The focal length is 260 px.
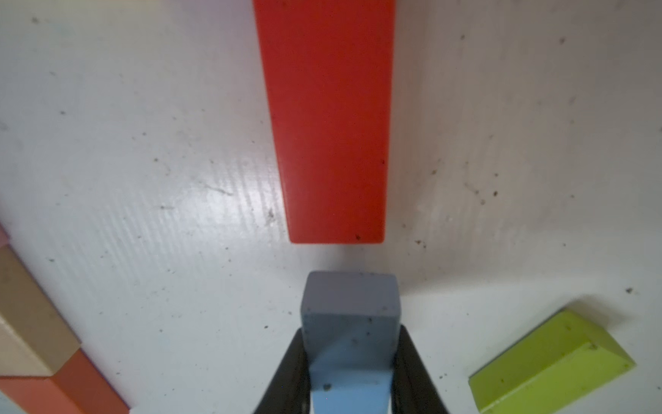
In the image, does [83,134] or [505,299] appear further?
[505,299]

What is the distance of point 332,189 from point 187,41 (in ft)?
0.178

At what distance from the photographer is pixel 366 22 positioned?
5.6 cm

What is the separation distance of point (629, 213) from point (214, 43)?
15.0 centimetres

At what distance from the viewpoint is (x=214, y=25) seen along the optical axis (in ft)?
0.224

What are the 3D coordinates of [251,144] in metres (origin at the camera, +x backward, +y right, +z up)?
(-0.083, -0.025, 0.019)

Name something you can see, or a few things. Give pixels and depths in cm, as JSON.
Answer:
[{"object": "blue block", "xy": [351, 310], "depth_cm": 8.0}, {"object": "red block", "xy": [327, 108], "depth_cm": 6.5}]

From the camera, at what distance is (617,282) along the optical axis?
0.103 metres

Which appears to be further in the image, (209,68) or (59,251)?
(59,251)

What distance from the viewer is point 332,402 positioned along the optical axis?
3.84 inches

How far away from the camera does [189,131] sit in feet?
0.268

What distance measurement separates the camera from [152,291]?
11.4 cm

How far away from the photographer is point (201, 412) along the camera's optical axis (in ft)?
0.513

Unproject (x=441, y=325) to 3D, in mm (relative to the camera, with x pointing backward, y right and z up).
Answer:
(-119, 53, -52)

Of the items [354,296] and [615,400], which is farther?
[615,400]

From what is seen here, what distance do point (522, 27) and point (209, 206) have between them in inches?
4.32

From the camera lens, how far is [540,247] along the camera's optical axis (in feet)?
0.319

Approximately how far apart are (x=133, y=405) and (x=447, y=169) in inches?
7.99
